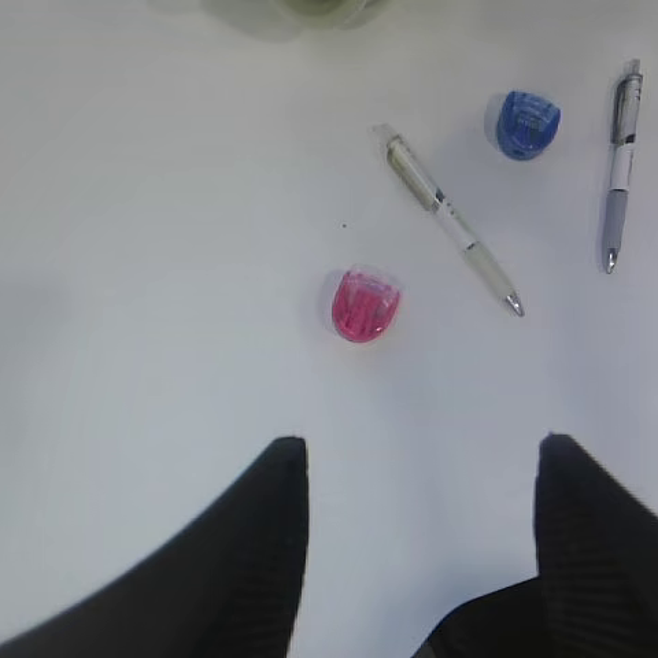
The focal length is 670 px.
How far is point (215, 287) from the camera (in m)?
0.40
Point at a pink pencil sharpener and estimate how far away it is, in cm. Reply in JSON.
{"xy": [365, 305], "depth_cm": 39.8}
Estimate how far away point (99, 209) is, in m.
0.40
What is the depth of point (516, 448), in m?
0.42
